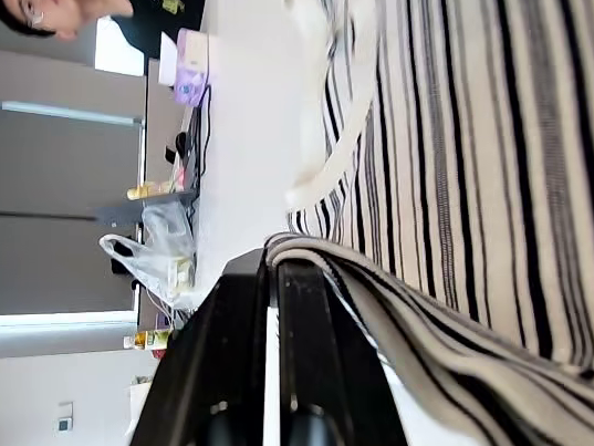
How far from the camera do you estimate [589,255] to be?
8.5 cm

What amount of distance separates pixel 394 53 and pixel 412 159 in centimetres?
5.1

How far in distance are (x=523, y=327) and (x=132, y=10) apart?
1065 mm

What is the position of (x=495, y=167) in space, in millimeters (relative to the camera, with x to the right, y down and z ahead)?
(62, -17, 109)

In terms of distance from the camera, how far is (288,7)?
9.82 inches

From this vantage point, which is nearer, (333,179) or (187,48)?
(333,179)

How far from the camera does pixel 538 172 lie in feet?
0.320

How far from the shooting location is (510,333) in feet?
0.308

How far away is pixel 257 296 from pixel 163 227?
79.2 cm

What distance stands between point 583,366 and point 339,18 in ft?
0.649

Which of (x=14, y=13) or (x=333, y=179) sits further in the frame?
(x=14, y=13)

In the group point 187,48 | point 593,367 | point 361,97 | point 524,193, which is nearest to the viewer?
point 593,367

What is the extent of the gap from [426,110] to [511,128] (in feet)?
0.122

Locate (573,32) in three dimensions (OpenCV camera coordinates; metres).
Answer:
(0.072, -0.049, 0.092)

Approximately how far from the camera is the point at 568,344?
84mm

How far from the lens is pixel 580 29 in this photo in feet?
0.298

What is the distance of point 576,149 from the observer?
0.294ft

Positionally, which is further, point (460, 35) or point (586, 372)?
point (460, 35)

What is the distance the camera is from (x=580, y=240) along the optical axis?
87 mm

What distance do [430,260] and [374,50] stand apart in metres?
0.107

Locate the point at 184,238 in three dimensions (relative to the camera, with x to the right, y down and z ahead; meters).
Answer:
(-0.278, 0.038, 0.810)

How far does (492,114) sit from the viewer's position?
0.365 ft

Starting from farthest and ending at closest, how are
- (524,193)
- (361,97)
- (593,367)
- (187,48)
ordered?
1. (187,48)
2. (361,97)
3. (524,193)
4. (593,367)
